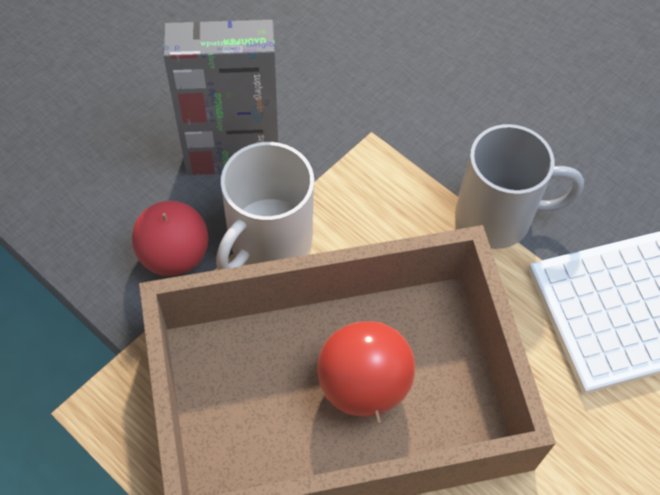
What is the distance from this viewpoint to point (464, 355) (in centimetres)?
82.5

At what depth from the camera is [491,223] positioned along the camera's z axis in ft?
2.777

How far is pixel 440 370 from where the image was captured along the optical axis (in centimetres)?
81.7

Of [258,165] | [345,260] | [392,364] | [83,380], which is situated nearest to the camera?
[392,364]

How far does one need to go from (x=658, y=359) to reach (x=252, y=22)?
460 millimetres

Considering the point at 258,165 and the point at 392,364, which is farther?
the point at 258,165

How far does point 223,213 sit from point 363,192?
13.8cm

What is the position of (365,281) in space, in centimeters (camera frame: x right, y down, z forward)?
(3.2, 3.1, 82.9)

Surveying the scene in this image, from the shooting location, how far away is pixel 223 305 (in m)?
0.811

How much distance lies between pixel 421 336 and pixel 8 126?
1.545 ft

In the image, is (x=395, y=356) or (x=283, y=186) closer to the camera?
(x=395, y=356)

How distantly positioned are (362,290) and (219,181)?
7.42 inches

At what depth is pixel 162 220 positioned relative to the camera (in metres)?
0.817

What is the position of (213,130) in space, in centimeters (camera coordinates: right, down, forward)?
(-10.8, -10.8, 85.5)

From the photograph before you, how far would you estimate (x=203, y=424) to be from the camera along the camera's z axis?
2.584 ft

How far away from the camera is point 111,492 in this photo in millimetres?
1692

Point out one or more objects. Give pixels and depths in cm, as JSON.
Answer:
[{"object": "box", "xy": [221, 88], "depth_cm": 80.4}]

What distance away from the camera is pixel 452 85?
98.2 centimetres
